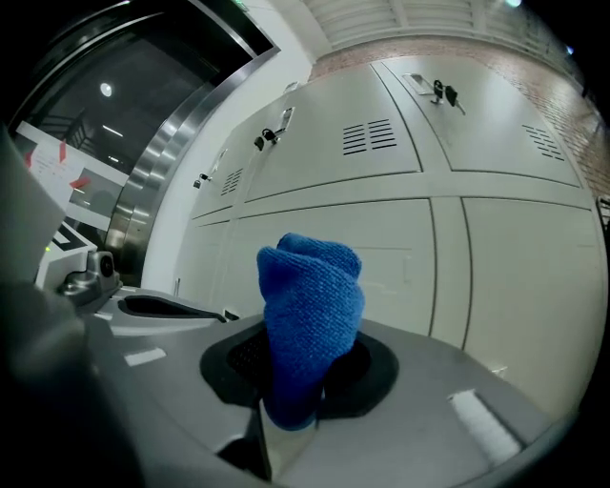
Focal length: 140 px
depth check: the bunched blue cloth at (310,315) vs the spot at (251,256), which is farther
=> spot at (251,256)
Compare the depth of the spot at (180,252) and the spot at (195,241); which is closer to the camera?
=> spot at (195,241)
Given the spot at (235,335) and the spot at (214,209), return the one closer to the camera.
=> spot at (235,335)
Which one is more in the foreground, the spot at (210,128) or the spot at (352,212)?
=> spot at (352,212)
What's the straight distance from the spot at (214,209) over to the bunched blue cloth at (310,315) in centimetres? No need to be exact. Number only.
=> 35
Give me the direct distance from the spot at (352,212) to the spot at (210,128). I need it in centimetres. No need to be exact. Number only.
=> 71
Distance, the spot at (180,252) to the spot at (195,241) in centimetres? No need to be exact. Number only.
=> 13
